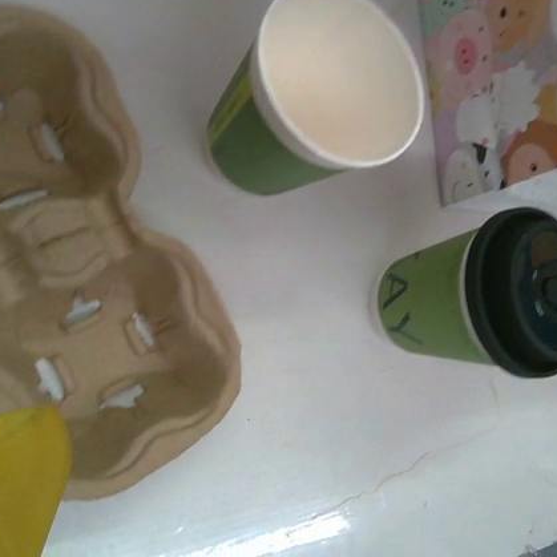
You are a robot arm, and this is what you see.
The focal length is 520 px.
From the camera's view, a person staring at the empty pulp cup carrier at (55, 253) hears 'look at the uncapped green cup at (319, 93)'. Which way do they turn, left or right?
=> Right
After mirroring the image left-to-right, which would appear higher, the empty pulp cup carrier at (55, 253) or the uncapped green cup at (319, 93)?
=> The uncapped green cup
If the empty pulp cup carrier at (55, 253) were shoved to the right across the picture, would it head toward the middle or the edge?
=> The middle
